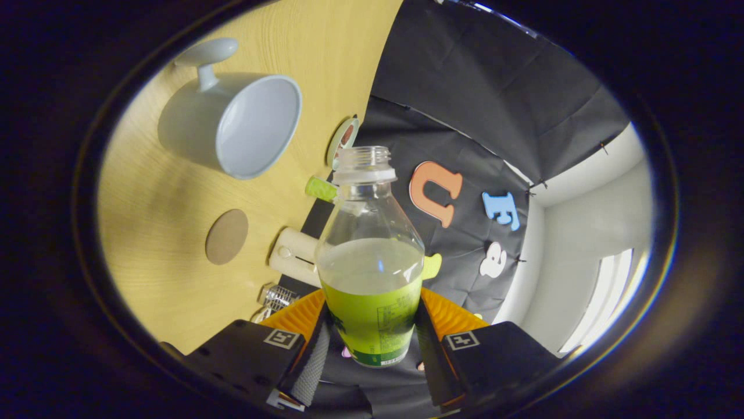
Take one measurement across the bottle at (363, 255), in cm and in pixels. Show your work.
Actual span: about 6.2 cm
Endpoints: (315, 251), (423, 261)
Apparent span = sqrt((423 - 315)^2 + (261 - 251)^2) = 108 px
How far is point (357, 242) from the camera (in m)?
0.095
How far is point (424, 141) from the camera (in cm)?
86.4
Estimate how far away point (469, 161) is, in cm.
93.6
